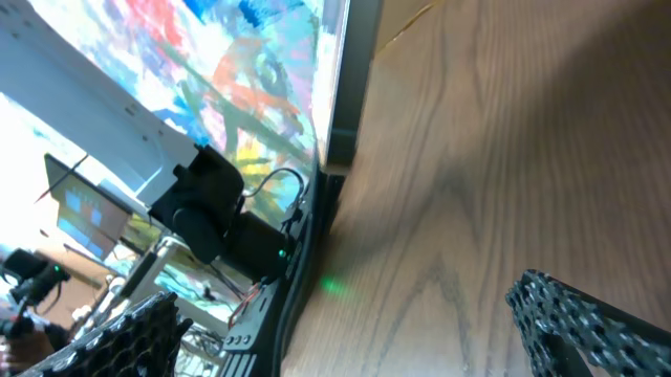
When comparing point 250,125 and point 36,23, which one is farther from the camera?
point 250,125

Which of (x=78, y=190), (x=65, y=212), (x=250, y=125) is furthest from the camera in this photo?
(x=65, y=212)

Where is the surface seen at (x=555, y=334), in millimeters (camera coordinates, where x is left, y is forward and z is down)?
(-46, 70, 31)

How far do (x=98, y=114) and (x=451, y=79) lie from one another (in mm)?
361

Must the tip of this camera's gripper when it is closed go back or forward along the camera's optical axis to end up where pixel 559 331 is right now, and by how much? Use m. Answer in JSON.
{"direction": "back", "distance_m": 0.026}

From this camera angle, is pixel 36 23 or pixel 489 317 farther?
pixel 36 23

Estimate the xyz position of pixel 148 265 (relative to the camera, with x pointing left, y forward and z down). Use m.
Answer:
(0.745, 1.368, 0.318)

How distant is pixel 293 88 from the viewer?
36.98 inches

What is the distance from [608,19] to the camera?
257 millimetres

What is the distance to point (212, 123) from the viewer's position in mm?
1164

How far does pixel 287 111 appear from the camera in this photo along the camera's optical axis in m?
1.008

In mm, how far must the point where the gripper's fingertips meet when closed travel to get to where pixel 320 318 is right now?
228

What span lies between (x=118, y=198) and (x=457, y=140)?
1617 mm

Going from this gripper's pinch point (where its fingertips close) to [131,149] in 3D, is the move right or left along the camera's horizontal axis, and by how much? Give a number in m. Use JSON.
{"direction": "left", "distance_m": 0.174}

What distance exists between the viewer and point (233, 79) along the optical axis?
3.229ft

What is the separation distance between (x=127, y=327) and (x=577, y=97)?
283 millimetres

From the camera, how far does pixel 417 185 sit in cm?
31.7

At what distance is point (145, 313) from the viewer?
0.082 m

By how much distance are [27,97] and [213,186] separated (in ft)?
0.509

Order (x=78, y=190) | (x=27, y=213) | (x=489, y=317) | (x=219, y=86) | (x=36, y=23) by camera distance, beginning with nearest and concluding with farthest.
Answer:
(x=489, y=317)
(x=36, y=23)
(x=219, y=86)
(x=78, y=190)
(x=27, y=213)

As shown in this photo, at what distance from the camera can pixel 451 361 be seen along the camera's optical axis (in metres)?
0.187

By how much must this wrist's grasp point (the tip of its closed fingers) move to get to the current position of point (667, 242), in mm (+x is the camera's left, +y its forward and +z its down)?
(-144, 51, -11)

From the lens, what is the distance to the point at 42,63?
0.261 m

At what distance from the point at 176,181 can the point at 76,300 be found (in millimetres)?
3670

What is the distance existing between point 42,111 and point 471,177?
1.119ft

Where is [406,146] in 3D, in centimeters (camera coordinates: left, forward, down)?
(-8.3, 38.4, -4.6)

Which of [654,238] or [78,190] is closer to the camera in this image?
[654,238]
